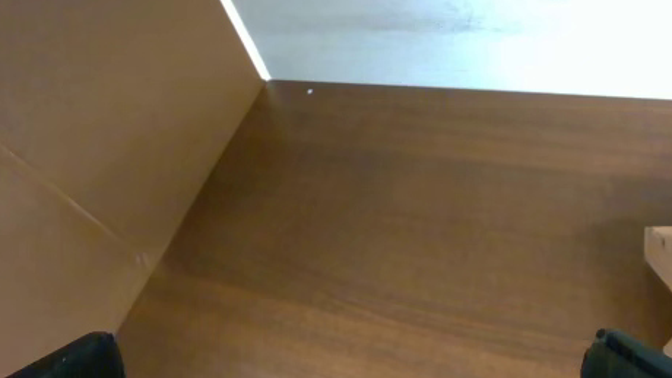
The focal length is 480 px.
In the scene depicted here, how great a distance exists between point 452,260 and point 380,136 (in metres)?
0.258

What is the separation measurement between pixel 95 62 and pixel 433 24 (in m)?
0.474

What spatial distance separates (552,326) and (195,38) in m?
0.672

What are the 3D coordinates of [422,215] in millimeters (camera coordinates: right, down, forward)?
(123, 37, 666)

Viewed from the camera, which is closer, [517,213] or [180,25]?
[517,213]

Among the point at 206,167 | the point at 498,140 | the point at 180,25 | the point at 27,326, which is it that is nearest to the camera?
the point at 27,326

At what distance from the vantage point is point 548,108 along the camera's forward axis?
2.337 feet

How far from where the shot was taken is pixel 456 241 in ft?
2.057

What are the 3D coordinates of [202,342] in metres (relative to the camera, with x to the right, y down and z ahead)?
(-0.179, 0.206, 0.648)

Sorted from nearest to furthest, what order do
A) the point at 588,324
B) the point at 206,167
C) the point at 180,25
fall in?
the point at 588,324 → the point at 180,25 → the point at 206,167

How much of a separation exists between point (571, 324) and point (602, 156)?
252mm

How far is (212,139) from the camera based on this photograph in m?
0.841

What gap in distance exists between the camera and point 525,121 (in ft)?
2.330

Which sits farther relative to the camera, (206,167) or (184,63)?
(206,167)

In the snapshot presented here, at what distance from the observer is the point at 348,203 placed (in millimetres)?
716

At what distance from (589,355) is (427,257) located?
0.540 m

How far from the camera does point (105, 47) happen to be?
2.101 feet

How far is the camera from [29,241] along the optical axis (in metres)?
0.574

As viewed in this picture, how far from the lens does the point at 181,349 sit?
0.650 m

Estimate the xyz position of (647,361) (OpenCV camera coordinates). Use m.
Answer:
(0.051, 0.028, 0.074)

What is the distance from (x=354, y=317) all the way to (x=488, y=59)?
0.440 m

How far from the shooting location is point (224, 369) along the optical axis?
24.16 inches

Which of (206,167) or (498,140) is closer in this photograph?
(498,140)
